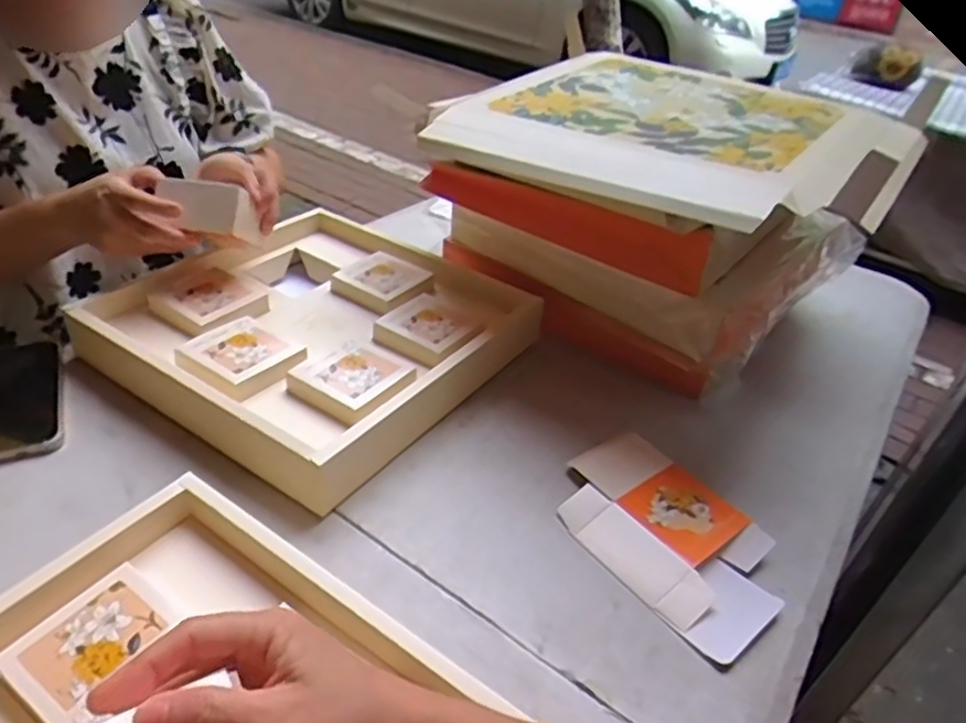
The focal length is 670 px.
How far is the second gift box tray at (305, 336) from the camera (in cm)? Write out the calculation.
Edge pixels: (68, 327), (541, 303)
True span ≈ 50.5 cm
Apparent span = √((541 - 68)² + (327 - 303)²) = 474 px
Distance = focal length · true span / apparent span = 670 · 50.5 / 474 = 71.4 cm
